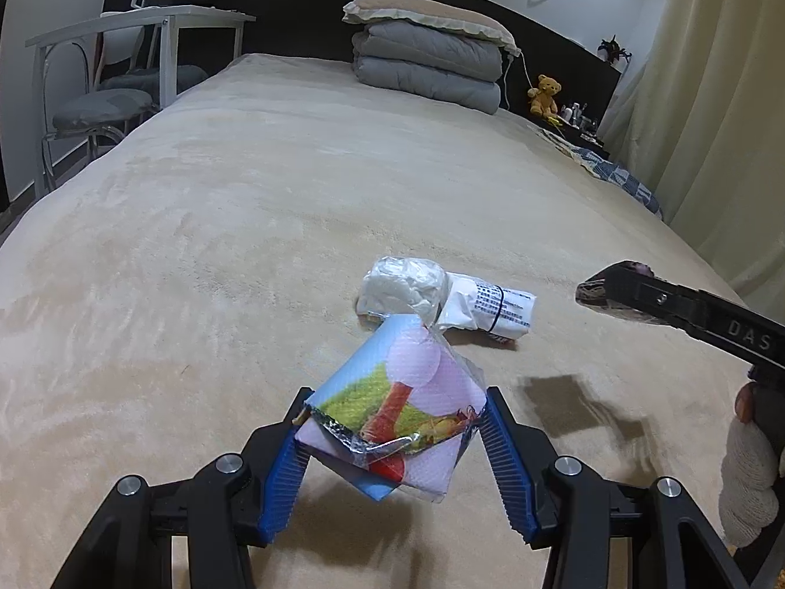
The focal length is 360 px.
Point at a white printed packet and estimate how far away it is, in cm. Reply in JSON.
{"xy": [491, 310], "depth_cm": 25.5}
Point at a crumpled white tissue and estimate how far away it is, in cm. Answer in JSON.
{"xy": [403, 290], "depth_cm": 23.3}
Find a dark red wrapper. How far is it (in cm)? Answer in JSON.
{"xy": [593, 296], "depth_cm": 19.2}
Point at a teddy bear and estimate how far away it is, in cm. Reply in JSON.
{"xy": [546, 94], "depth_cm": 168.5}
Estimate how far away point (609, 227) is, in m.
0.582
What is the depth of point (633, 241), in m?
0.598
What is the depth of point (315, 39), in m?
1.368
